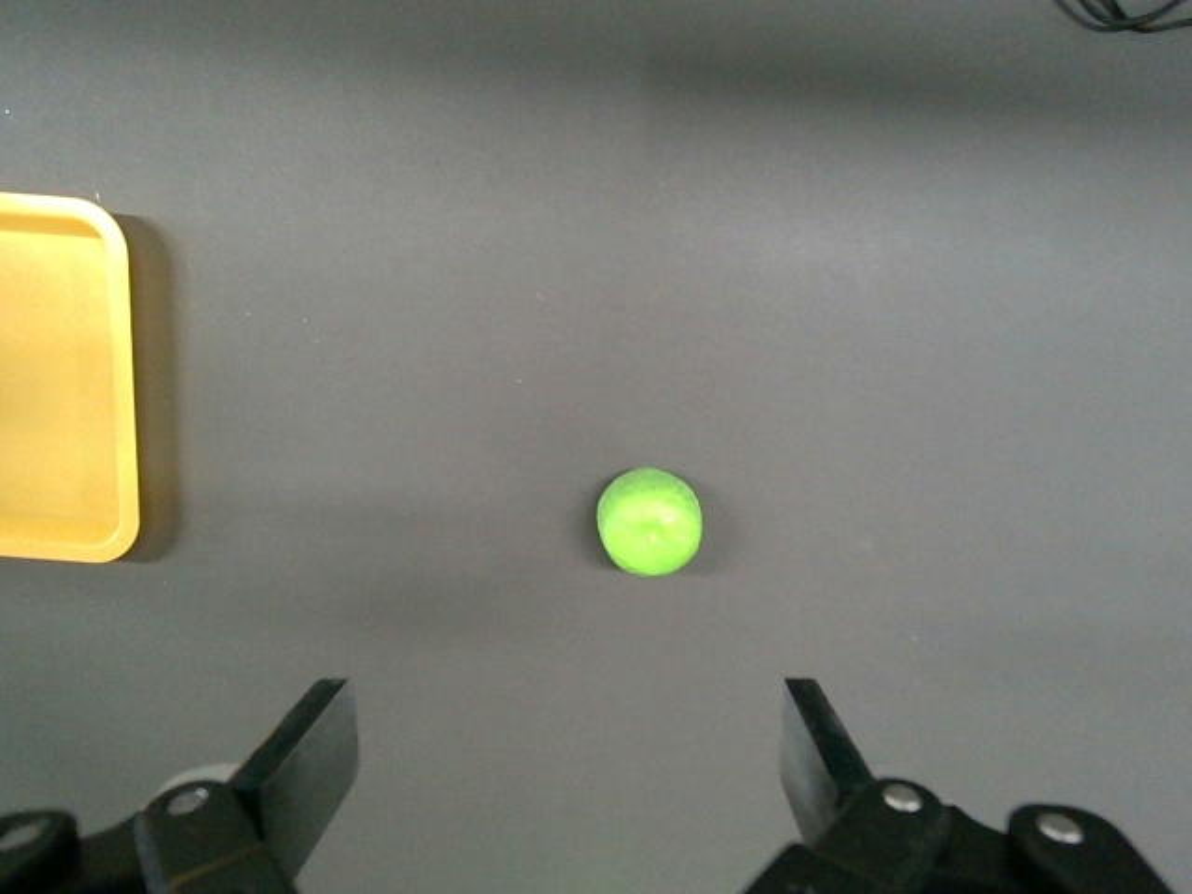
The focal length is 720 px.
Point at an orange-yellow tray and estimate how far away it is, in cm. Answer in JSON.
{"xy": [67, 423], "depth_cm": 54.5}
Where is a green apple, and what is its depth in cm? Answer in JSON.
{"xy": [647, 513], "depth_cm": 48.3}
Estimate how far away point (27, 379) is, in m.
0.540
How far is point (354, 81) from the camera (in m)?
0.500
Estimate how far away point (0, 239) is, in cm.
52.1
